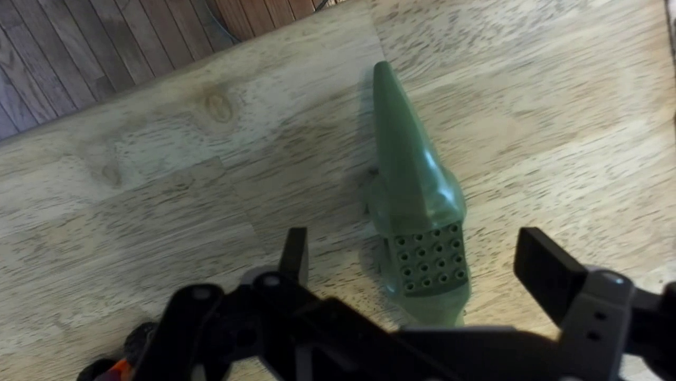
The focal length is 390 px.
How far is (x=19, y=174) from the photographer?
0.202 metres

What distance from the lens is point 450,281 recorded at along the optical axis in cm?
18.0

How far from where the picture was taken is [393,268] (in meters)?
0.184

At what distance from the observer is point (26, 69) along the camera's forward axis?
3.413 ft

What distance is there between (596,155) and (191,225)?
0.762 feet

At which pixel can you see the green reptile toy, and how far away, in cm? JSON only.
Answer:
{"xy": [417, 196], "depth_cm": 16.7}

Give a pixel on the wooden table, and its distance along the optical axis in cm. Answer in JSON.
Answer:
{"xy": [222, 206], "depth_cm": 21.5}

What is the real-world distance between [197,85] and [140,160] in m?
0.050

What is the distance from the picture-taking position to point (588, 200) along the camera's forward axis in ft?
0.753

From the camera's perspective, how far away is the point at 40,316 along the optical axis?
0.752ft

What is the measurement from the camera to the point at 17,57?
102.7cm

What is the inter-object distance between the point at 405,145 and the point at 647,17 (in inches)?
5.76

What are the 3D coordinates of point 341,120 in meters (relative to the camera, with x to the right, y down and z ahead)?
(0.001, -0.038, 0.204)

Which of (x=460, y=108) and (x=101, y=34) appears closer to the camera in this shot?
(x=460, y=108)

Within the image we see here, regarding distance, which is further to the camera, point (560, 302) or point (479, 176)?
point (479, 176)

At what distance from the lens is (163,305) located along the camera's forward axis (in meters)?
0.233

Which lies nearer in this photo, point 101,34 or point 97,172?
point 97,172

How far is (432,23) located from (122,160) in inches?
6.81

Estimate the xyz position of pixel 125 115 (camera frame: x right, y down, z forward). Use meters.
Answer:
(-0.109, -0.039, 0.197)
